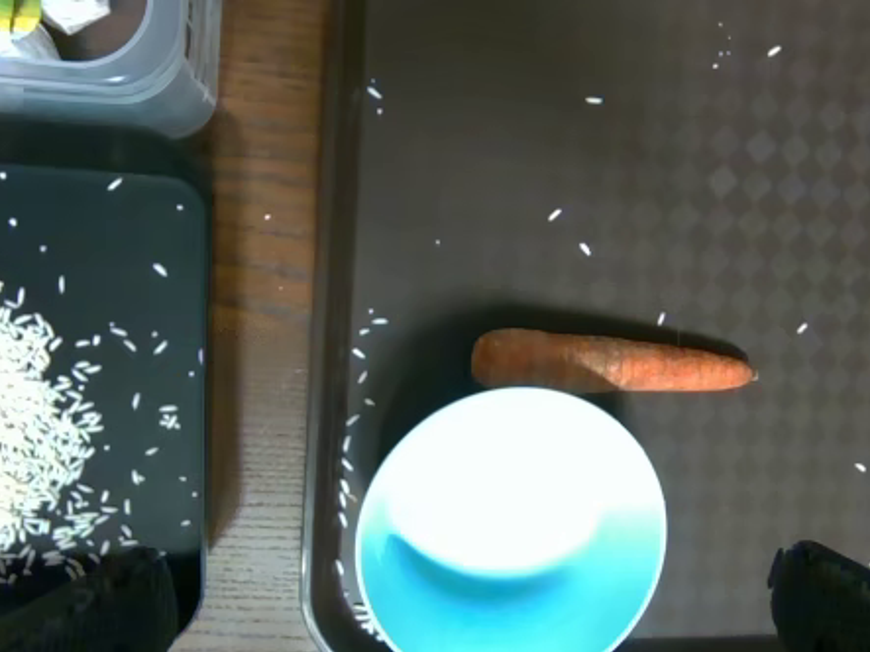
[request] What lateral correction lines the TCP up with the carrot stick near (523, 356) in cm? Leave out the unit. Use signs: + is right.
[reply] +2.4
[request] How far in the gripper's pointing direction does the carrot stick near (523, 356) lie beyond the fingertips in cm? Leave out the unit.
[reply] 17.6
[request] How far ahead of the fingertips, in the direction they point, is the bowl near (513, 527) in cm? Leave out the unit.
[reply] 15.0
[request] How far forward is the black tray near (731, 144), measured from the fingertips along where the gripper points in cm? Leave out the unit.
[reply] 23.0
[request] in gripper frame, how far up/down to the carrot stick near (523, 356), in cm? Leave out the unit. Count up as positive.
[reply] -5.0
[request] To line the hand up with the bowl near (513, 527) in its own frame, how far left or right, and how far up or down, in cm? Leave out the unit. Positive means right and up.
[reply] +2.1, -12.2
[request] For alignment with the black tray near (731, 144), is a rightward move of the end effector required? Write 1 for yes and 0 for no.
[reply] 1
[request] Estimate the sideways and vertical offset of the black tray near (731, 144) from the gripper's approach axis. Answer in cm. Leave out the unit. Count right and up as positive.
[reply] +11.9, +3.1
